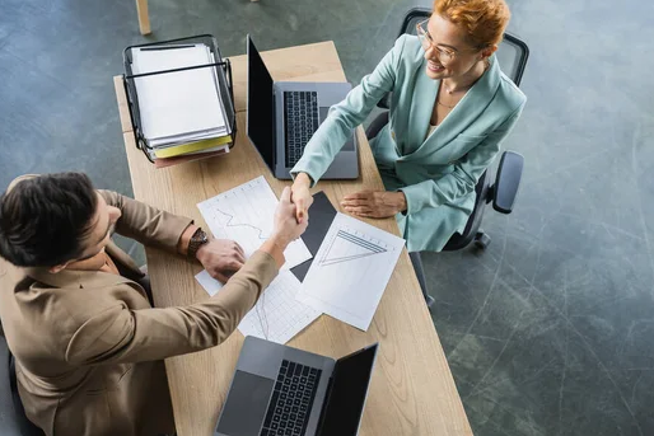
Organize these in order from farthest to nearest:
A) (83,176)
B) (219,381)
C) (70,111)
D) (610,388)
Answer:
(70,111)
(610,388)
(219,381)
(83,176)

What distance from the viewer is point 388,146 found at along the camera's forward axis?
208cm

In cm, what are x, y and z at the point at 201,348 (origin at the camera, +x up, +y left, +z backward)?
(-32, 31, -140)

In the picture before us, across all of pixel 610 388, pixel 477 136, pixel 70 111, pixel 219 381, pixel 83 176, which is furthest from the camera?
pixel 70 111

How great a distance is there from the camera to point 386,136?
2.10 metres

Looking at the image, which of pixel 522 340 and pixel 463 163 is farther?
pixel 522 340

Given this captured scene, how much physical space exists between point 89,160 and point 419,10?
70.5 inches

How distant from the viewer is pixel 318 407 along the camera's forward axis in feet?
4.82

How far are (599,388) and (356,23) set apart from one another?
2.30 meters

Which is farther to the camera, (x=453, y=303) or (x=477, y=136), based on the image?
(x=453, y=303)

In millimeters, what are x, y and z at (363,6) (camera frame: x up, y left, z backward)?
(1269, -218, -3391)

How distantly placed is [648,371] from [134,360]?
7.32ft

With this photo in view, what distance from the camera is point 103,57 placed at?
10.2ft

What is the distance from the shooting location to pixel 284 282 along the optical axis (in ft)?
5.34

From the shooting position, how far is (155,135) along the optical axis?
1.69 m

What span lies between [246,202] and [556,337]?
163 cm

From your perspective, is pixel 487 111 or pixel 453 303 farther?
pixel 453 303

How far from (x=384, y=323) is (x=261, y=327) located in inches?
13.5

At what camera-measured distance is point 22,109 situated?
2.94 m

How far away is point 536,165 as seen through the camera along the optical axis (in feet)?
9.73

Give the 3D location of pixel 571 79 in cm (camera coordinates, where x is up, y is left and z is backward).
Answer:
(79, -140, -323)

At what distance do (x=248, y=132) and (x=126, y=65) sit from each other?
0.49 m

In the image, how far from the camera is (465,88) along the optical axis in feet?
5.82
